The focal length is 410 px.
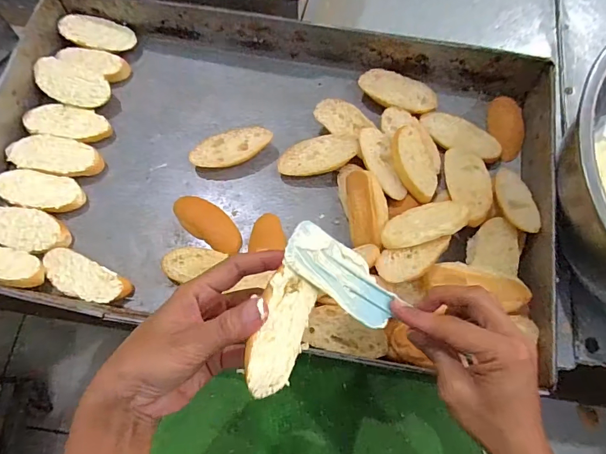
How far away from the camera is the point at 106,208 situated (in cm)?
46.9

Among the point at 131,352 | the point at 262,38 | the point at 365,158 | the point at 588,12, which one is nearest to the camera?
the point at 131,352

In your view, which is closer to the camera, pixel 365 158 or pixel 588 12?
pixel 365 158

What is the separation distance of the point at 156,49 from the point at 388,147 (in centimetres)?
33.1

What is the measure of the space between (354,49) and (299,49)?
0.069m

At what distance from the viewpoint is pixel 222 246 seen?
441mm

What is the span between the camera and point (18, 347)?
100.1 cm

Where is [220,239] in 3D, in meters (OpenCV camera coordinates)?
(-0.088, 0.014, 0.443)

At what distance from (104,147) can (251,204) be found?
188mm

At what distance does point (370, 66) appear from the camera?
518 mm

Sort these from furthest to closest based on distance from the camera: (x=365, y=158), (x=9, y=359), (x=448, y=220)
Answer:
(x=9, y=359) > (x=365, y=158) > (x=448, y=220)

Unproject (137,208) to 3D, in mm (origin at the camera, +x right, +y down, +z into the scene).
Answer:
(-188, -20, 470)

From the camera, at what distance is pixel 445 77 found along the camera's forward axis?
1.686 ft

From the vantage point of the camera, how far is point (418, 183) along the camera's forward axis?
44.0cm

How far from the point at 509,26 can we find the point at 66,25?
0.576 meters

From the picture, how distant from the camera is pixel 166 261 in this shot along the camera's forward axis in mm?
430

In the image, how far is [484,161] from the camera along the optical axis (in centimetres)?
45.4

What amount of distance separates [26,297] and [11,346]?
0.812 m

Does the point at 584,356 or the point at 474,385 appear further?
the point at 584,356

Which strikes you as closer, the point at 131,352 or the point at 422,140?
the point at 131,352

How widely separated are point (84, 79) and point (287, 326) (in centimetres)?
41.6

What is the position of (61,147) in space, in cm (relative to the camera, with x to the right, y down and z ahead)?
(-27.4, -8.9, 47.5)

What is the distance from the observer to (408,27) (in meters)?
0.566
